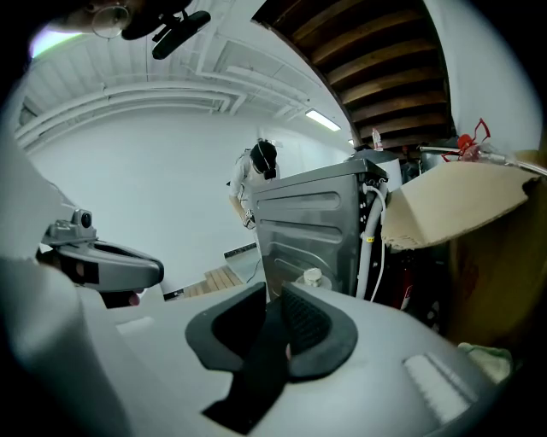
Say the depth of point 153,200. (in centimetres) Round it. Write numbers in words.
one hundred twenty-four centimetres
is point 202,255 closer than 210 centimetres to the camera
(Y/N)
Y
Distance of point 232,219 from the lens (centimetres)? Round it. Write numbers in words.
one hundred eighty-nine centimetres
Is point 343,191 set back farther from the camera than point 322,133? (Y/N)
N
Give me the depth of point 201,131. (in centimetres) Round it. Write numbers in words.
one hundred fifty-two centimetres
